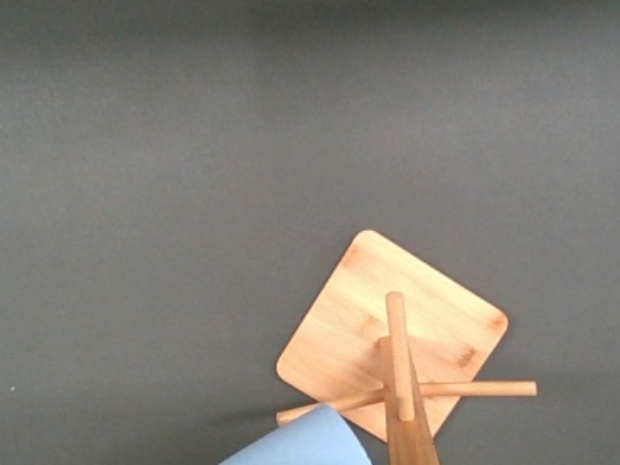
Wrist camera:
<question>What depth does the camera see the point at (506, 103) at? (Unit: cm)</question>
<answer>58.3 cm.</answer>
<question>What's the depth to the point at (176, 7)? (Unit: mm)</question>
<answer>About 602 mm.</answer>
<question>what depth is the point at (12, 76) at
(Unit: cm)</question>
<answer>The depth is 61.8 cm.</answer>
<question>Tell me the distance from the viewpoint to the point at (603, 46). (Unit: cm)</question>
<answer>Looks like 57.3 cm.</answer>
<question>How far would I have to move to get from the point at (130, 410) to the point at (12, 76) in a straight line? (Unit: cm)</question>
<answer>That's roughly 33.1 cm.</answer>
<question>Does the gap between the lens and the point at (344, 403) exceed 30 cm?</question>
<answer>Yes.</answer>
